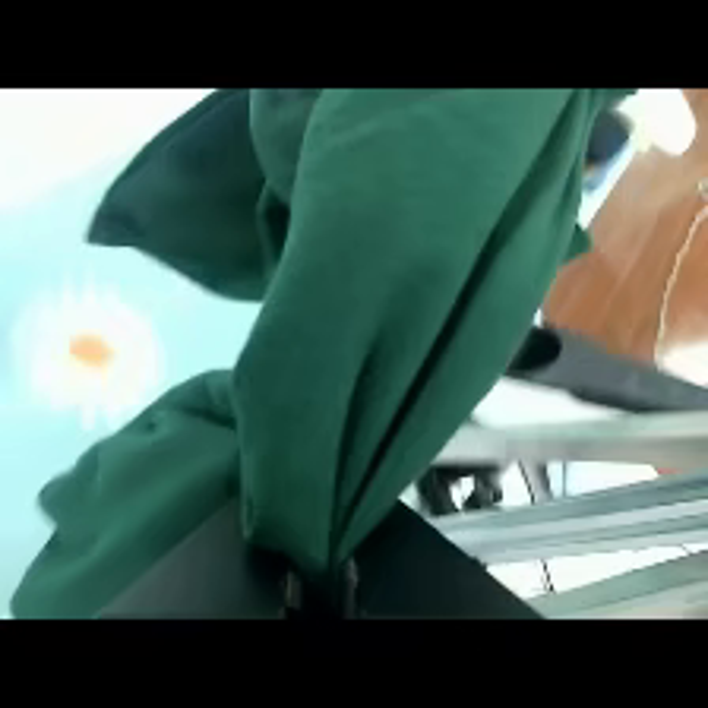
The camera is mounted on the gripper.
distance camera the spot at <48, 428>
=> Approximately 545 mm.
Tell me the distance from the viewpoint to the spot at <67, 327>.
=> Somewhere near 581 mm.
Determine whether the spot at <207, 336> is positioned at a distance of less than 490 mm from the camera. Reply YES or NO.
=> NO
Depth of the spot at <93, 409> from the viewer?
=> It's about 570 mm away.
